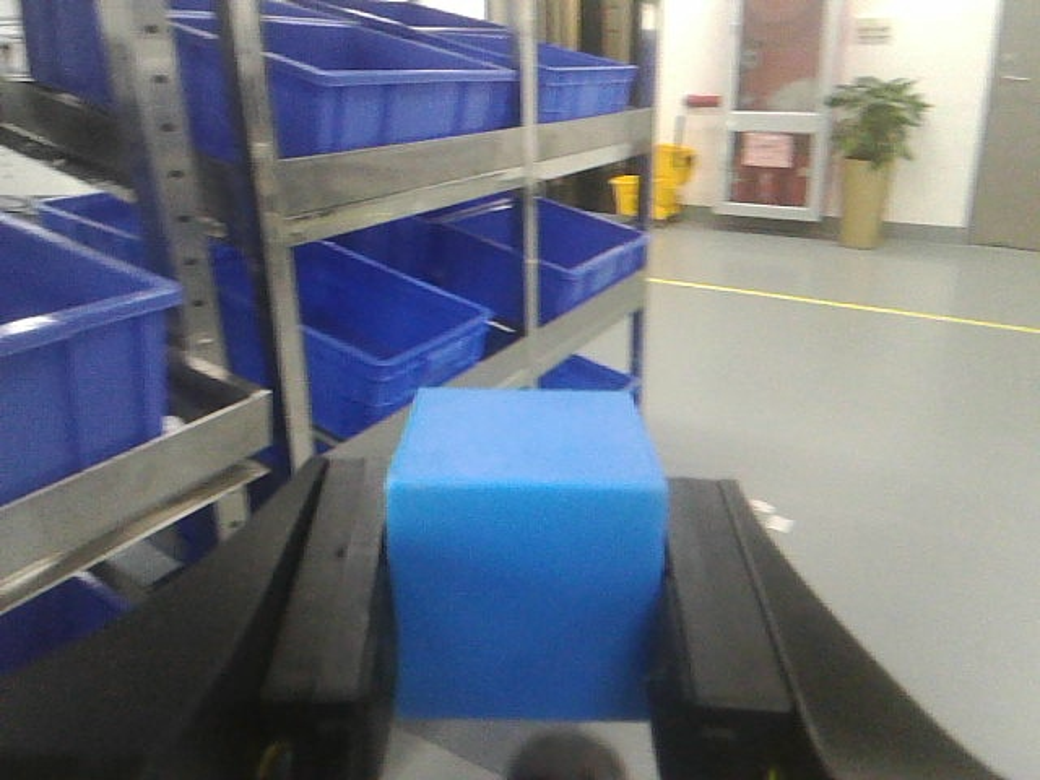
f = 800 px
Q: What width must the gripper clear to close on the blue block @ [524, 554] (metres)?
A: 0.033 m
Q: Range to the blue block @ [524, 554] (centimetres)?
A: 9.6 cm
